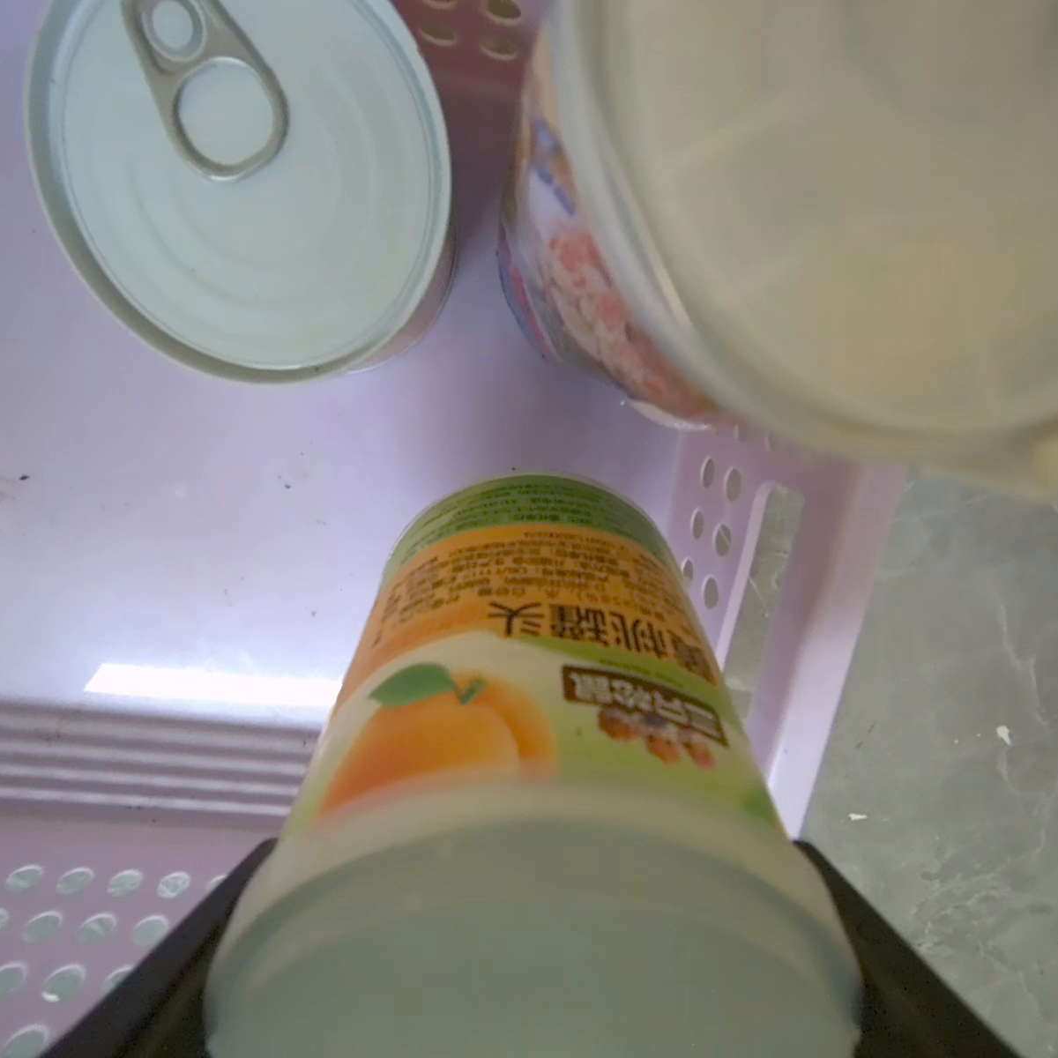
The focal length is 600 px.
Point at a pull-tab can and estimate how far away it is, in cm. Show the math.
Location: (240, 182)
Endpoints: (42, 191), (450, 191)
Span in pixels = 450 - 42 = 408 px
True span ~ 7.8 cm
Depth = focal length * true span / span in pixels = 600 * 7.8 / 408 = 11.5 cm
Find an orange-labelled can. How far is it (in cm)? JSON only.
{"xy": [531, 725], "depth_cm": 6.9}
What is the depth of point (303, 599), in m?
0.20
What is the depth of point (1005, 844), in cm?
26.4
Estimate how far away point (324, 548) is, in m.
0.20
